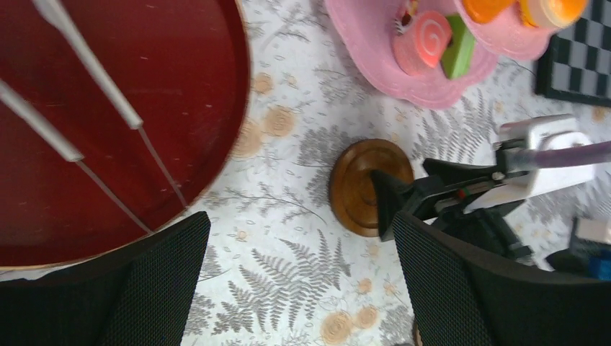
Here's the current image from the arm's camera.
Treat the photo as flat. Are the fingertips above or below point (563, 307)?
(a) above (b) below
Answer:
(a) above
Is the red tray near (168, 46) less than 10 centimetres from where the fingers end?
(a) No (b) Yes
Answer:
(a) No
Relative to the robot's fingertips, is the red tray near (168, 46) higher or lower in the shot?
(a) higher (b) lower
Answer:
(a) higher
